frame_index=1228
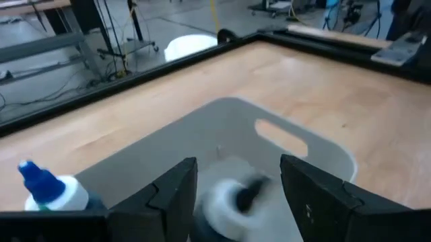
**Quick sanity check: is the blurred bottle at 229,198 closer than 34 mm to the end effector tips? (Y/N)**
N

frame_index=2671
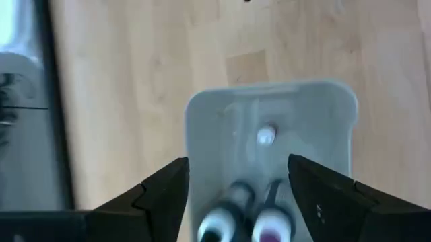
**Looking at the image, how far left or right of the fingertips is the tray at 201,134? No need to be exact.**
27 mm left

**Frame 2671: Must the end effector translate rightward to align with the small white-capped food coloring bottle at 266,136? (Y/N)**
Y

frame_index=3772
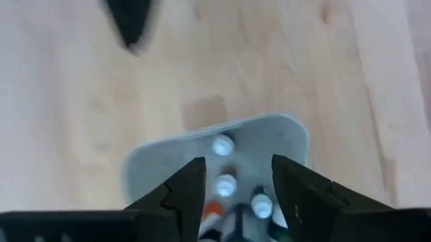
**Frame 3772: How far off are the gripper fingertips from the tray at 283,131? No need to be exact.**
~116 mm

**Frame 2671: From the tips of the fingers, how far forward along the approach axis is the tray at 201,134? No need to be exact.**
~112 mm

